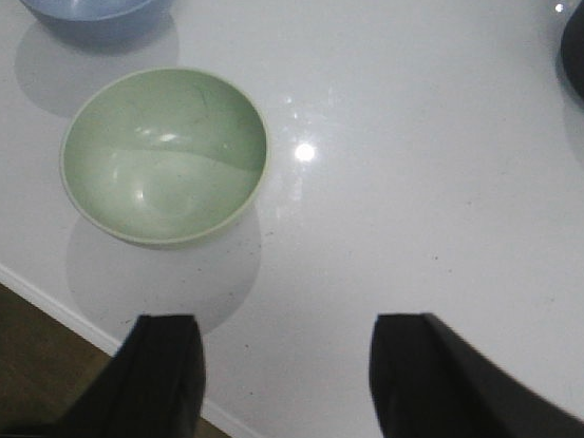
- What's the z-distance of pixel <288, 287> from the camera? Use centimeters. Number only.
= 35.9
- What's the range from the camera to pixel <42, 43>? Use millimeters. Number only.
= 436
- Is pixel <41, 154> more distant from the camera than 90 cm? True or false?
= False
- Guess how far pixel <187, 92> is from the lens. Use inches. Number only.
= 14.6
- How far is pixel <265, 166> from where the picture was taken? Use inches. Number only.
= 12.9
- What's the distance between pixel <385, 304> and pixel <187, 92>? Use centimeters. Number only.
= 20.4
